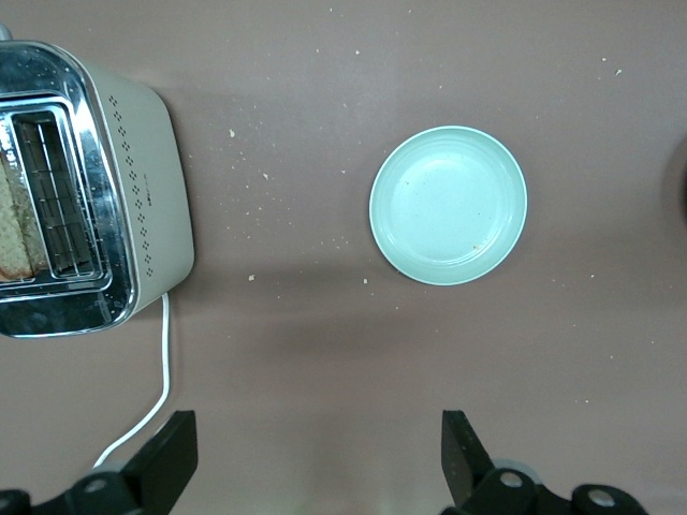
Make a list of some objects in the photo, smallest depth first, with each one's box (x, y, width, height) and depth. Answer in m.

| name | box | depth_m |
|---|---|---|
| bread slice | [0, 153, 47, 129] | 0.348 |
| white toaster | [0, 39, 193, 298] | 0.352 |
| light turquoise plate | [369, 126, 158, 159] | 0.533 |

